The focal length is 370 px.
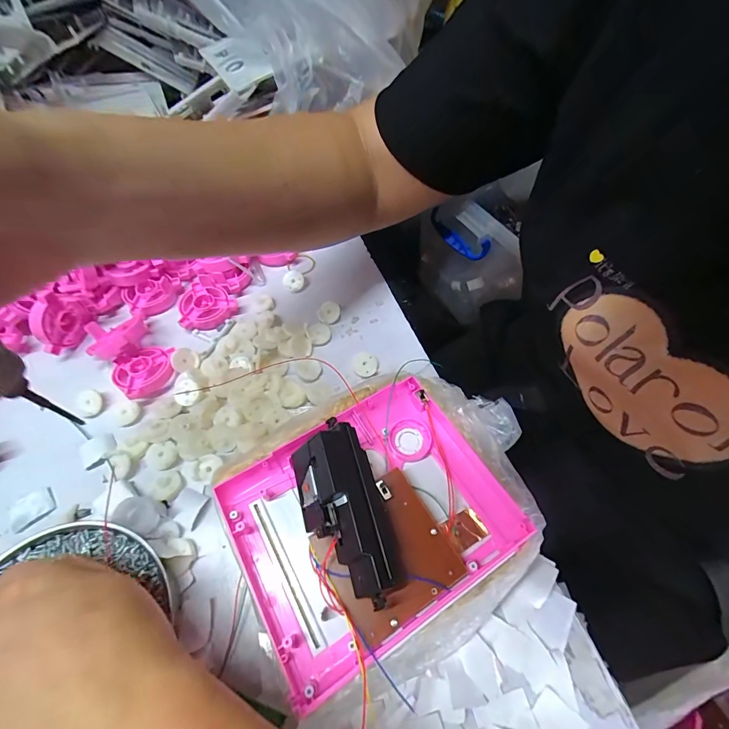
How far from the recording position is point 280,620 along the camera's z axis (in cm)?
21.3

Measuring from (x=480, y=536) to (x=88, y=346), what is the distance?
0.37 m

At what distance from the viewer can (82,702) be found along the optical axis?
14.5 centimetres

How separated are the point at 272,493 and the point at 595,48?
30.7cm

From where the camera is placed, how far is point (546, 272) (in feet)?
0.79

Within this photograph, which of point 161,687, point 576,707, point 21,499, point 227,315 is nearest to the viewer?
point 161,687

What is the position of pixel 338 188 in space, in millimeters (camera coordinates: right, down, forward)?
(-19, -124, 258)

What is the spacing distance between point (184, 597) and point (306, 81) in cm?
46.7

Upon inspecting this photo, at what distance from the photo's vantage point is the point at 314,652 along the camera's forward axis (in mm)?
205

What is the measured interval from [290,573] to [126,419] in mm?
190

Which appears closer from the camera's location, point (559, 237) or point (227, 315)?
point (559, 237)

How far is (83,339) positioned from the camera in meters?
0.34

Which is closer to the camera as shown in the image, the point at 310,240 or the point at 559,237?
the point at 559,237

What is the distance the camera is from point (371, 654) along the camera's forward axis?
0.645 feet

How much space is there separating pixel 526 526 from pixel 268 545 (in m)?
0.16

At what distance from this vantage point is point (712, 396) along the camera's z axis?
0.541 feet

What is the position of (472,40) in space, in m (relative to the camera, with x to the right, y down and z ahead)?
(0.065, -0.196, 0.222)

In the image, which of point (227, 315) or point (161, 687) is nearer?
point (161, 687)

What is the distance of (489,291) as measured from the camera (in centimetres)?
74.8

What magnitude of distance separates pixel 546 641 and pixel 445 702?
0.07 meters

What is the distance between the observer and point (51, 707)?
144 millimetres

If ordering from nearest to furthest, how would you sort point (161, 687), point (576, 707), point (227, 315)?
point (161, 687) < point (576, 707) < point (227, 315)

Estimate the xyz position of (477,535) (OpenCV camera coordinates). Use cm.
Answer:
(7.3, 11.1, 23.7)
